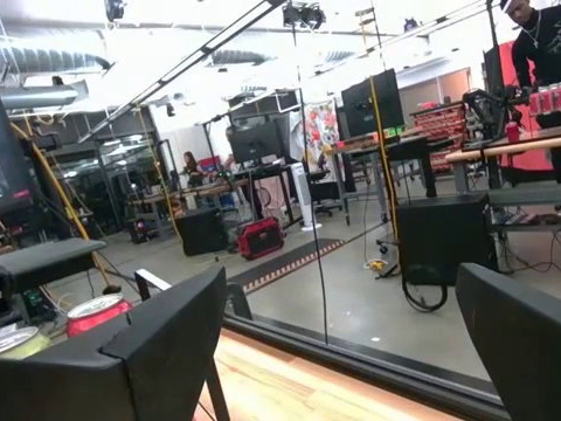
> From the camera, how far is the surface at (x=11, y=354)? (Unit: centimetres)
Its depth is about 34.9 centimetres.
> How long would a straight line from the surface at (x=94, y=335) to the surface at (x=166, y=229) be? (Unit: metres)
Looks like 5.653 metres.
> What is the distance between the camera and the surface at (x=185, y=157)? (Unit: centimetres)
Somewhere near 514.6 centimetres.
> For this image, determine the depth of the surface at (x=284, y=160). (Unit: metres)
Depth: 4.313 metres.
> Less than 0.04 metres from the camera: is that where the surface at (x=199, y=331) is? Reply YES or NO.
NO.
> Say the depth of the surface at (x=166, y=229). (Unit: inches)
Looks like 216.4 inches.
